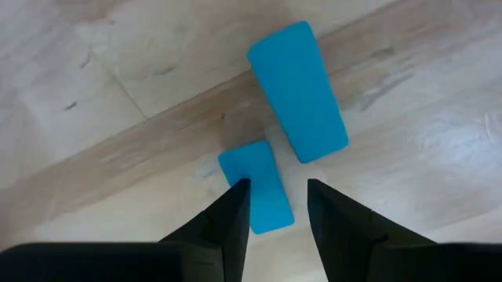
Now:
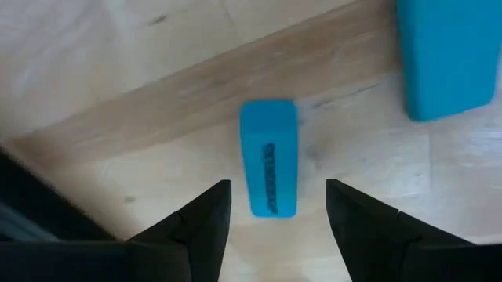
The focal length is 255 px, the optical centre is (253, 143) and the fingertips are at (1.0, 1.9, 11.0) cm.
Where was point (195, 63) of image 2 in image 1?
[107, 137]
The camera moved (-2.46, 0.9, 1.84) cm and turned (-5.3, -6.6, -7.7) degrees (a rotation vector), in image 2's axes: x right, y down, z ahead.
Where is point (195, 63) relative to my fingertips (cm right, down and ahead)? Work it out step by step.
Match in image 1: (107, 137)
Lens distortion: small
With the camera's turn undone = (107, 137) rotated by (5.3, 6.6, 7.7) degrees = (146, 98)
Shift in x = 146 - 195 = -49 px
Pixels from centre = 146 - 253 = -107 px
Depth = (focal length · move right - pixels from centre · move ahead) / shift = (255 · (-2.46) - (-107) · 1.84) / (-49) = (-627.3 - (-196.88)) / (-49) = -430.42 / (-49) = 8.8 cm
Right of the camera = (x - centre x) · depth / focal length = (195 - 253) · 8.8 / 255 = -2.0 cm
Down from the camera = (y - centre y) · depth / focal length = (63 - 143) · 8.8 / 255 = -2.8 cm
From the fingertips = (right, down, depth) - fingertips = (-2.0, -2.8, 8.8) - (1.0, 1.9, 11.0) = (-3.0, -4.7, -2.2) cm
If I closed now, would that point be between the fingertips? no
